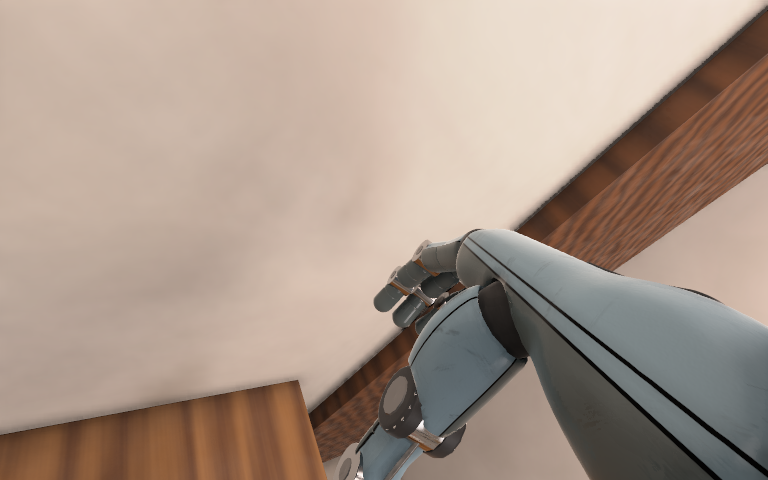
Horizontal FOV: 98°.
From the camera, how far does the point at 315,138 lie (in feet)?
0.845

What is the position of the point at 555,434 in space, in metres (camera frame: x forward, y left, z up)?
(1.029, -0.529, -0.600)

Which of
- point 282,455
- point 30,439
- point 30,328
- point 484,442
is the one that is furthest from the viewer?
point 484,442

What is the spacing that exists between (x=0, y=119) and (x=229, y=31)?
0.405 feet

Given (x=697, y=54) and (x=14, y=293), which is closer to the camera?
(x=14, y=293)

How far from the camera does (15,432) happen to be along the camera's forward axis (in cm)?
37.3

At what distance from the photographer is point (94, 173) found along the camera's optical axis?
8.20 inches

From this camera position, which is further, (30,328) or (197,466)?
(197,466)

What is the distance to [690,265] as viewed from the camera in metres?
0.873

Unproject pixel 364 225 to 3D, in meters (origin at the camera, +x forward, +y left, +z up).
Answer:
(0.366, 0.021, 0.016)

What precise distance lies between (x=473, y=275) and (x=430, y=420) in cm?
5.2

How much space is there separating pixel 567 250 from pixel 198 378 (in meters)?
0.632

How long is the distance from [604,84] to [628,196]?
244mm

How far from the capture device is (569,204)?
0.493 metres

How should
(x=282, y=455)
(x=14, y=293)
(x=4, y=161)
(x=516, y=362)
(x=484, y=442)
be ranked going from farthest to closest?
(x=484, y=442)
(x=282, y=455)
(x=14, y=293)
(x=4, y=161)
(x=516, y=362)

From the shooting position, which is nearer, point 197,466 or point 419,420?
point 419,420

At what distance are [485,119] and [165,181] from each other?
0.909ft

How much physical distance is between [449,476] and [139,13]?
1.512 meters

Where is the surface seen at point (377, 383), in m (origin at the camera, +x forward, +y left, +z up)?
(0.739, 0.014, -0.318)

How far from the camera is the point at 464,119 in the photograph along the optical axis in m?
0.311

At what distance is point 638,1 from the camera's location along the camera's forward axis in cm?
29.5

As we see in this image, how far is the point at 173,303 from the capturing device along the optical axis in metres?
0.328

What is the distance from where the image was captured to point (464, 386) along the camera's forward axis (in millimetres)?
101
